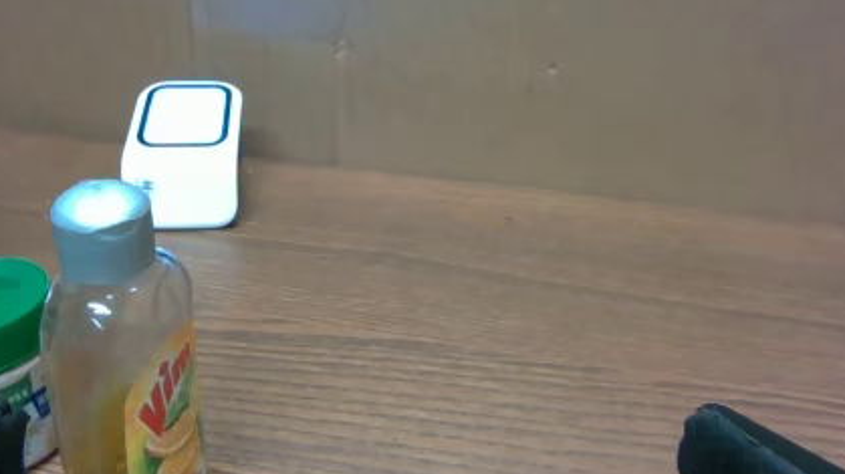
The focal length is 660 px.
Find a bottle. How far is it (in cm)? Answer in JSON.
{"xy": [117, 311], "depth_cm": 21.4}
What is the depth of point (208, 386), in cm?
36.6
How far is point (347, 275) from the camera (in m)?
0.472
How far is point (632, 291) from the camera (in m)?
0.465
